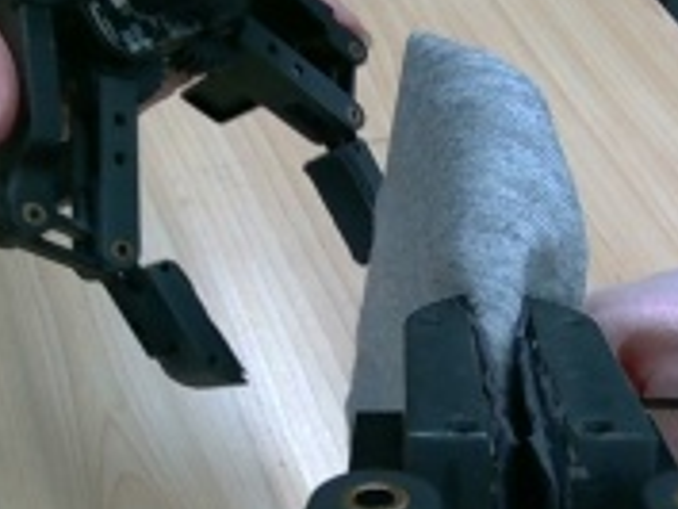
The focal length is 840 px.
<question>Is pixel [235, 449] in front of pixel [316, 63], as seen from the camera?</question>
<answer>no</answer>
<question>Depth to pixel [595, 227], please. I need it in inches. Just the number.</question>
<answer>19.2</answer>
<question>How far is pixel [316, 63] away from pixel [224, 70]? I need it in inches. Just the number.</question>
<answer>1.3</answer>
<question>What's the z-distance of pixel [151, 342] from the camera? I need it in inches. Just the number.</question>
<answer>8.9</answer>
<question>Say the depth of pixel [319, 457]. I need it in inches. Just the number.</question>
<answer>15.0</answer>
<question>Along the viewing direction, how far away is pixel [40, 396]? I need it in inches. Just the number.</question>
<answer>15.3</answer>
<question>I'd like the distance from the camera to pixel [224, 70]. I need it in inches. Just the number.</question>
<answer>9.9</answer>
